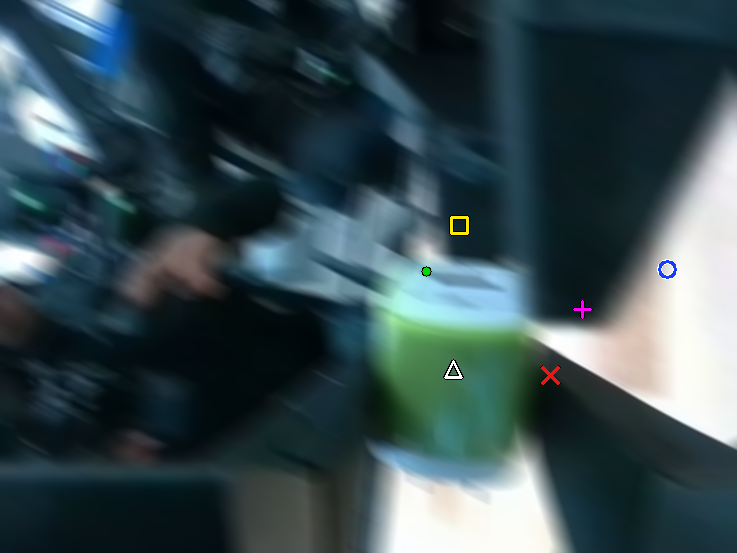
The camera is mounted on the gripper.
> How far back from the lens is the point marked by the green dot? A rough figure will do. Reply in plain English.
The photo places the point marked by the green dot at a depth of 0.10 m.
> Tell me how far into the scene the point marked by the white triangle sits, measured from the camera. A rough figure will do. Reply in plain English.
In this image, the depth of the point marked by the white triangle is roughly 0.08 m.
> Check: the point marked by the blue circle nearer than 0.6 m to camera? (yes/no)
yes
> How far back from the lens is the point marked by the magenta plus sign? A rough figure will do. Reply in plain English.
Along the camera's viewing axis, the point marked by the magenta plus sign is 0.07 m out.
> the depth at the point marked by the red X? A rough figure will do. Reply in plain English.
The point marked by the red X has a depth from the camera of 0.09 m.
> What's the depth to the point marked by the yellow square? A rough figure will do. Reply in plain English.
Seen from the camera, the point marked by the yellow square lies at a depth of 0.13 m.
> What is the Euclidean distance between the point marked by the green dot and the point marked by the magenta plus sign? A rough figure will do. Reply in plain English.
distance from the point marked by the green dot to the point marked by the magenta plus sign is roughly 0.04 m
